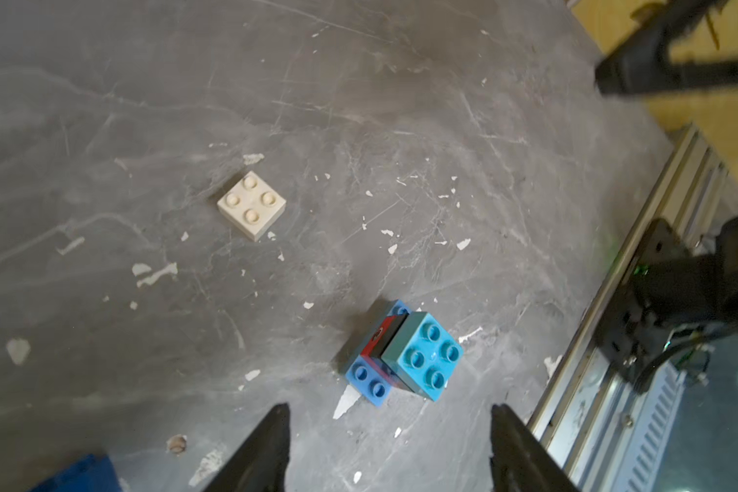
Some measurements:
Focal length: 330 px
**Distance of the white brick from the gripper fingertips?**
6.7 in

